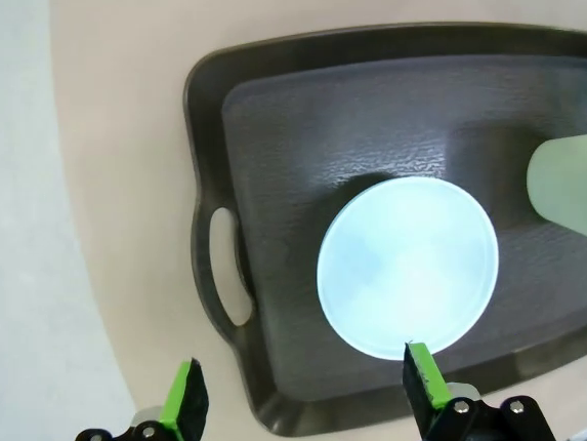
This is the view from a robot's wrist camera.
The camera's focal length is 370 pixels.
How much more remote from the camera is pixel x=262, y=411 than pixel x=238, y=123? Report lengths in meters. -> Approximately 0.035m.
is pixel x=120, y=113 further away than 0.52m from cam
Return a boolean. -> False
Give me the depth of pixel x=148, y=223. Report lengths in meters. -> Approximately 0.237m.
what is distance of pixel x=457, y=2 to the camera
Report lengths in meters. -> Approximately 0.223m.
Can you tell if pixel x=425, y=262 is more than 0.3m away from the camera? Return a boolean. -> False
